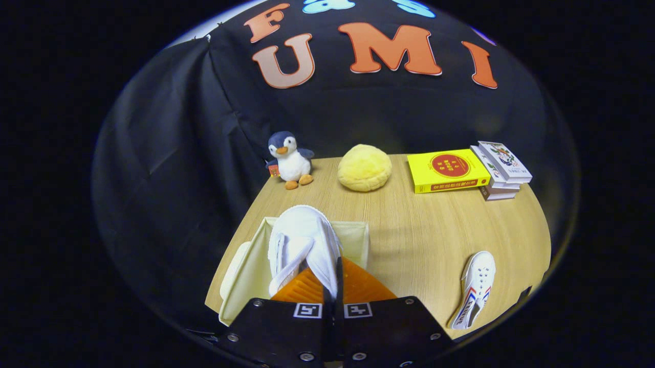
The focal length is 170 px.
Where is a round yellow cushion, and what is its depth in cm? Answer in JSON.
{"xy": [364, 167], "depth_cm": 46.4}
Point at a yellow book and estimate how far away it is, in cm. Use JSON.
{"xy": [448, 170], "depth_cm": 44.5}
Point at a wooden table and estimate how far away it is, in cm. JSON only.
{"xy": [419, 230], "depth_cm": 37.9}
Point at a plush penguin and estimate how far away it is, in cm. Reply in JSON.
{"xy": [289, 159], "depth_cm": 56.3}
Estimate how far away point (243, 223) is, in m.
0.543
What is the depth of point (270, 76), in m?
0.573
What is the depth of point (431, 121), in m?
0.563
